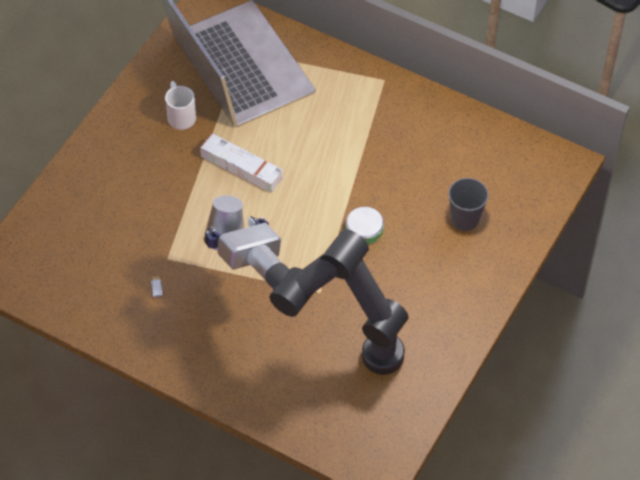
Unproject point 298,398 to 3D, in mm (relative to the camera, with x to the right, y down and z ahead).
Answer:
(-46, 337, 3926)

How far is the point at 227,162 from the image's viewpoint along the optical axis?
4.228m

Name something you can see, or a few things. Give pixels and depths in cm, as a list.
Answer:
- laptop (241, 61): 441.8 cm
- mug (180, 107): 435.2 cm

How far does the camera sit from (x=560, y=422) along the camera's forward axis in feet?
15.358

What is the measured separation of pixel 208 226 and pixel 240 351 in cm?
28.1

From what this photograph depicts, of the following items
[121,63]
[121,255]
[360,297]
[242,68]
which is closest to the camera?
[360,297]

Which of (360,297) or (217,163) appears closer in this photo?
(360,297)

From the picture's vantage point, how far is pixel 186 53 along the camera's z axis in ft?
14.503

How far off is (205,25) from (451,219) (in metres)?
0.805

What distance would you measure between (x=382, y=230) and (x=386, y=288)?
14.1cm

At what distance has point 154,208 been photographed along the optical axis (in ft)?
13.765

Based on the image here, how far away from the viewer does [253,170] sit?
4.210 metres

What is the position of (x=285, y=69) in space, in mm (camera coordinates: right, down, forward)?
(-82, -407, 4406)

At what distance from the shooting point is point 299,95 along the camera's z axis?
4.362m

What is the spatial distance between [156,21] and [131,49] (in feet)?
0.412

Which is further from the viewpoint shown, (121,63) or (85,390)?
(121,63)

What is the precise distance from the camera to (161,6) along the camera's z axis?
544.0cm

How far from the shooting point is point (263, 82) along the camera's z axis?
4382 mm
